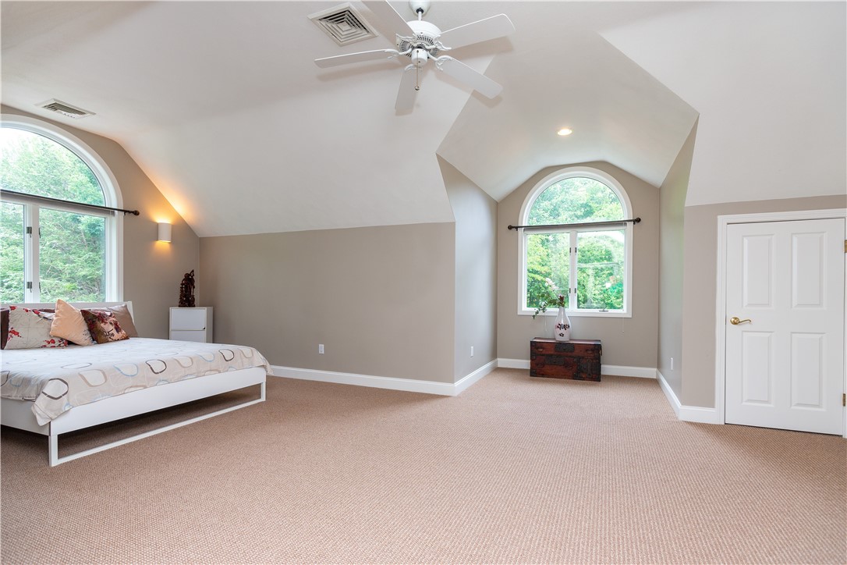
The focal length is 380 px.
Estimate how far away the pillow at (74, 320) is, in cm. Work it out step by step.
Endpoints: (50, 327), (94, 343)
True size ≈ 48.3 cm
Size in the image = sqrt((94 - 50)^2 + (343 - 327)^2) = 47 px
Distance from the camera = focal length * true size / size in the image = 380 * 48.3 / 47 = 390.5 cm
